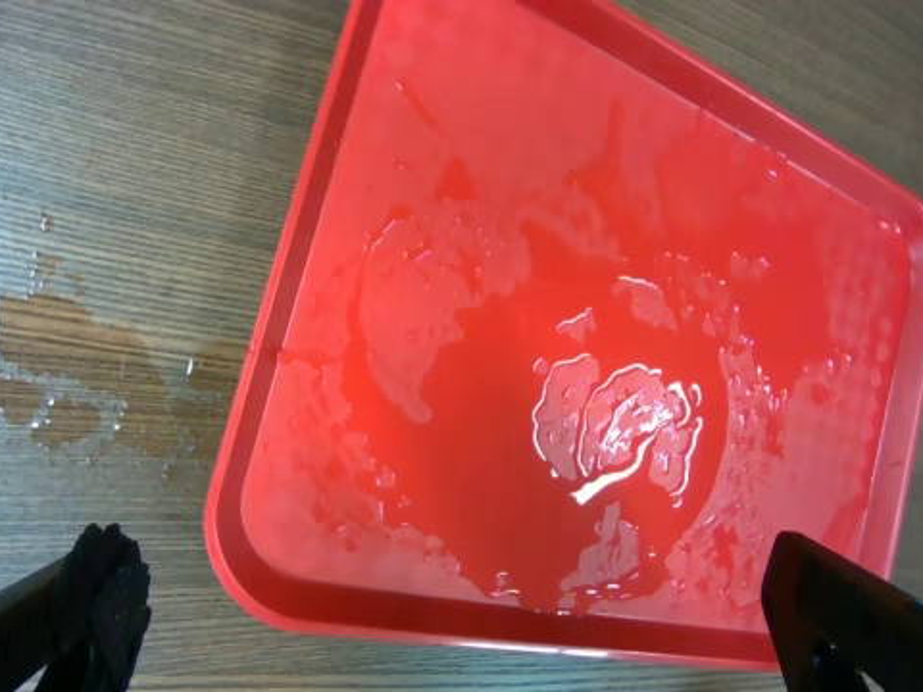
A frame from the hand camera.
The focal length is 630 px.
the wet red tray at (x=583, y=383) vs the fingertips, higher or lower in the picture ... higher
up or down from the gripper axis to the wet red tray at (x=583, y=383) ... down
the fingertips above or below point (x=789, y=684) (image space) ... above
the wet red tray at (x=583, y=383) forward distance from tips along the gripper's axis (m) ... 0.197
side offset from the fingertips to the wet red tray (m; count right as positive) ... 0.064
